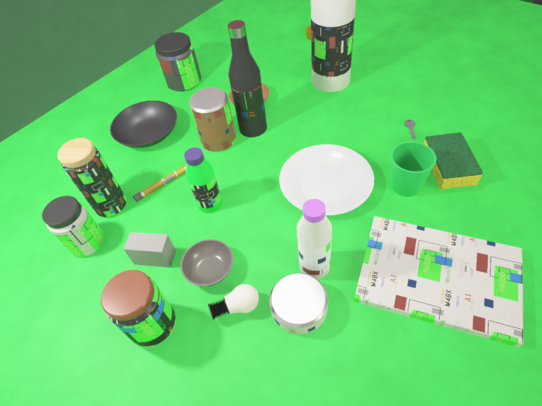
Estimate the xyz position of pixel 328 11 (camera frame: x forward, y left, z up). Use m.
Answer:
(0.773, -0.110, 0.366)

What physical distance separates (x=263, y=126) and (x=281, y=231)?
0.830ft

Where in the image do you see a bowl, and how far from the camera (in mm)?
[206, 262], 669 mm

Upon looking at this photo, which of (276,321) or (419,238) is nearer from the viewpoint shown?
(276,321)

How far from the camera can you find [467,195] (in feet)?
2.33

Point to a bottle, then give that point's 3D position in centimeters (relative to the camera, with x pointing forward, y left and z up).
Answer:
[202, 181], at (66.9, 11.2, 3.6)

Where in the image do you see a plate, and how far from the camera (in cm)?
(327, 178), 75.8 cm

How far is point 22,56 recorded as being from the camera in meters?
2.44

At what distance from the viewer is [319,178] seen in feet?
2.49

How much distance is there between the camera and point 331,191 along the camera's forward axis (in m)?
0.74

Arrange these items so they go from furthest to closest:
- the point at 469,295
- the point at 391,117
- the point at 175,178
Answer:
the point at 391,117 → the point at 175,178 → the point at 469,295

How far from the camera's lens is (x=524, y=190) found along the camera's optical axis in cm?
70.6

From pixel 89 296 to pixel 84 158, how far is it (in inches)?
8.74

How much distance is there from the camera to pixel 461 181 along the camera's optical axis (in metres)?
0.71

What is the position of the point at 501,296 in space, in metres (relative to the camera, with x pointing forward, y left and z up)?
(0.580, -0.329, -0.134)

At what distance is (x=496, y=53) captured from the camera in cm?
95.0

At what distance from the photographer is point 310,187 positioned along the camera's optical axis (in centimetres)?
74.8

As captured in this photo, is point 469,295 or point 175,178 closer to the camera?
point 469,295

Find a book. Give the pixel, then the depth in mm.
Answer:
(444, 279), 603 mm

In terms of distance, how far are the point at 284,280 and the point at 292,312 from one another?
5.1 centimetres

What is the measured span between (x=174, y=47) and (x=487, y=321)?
790 mm
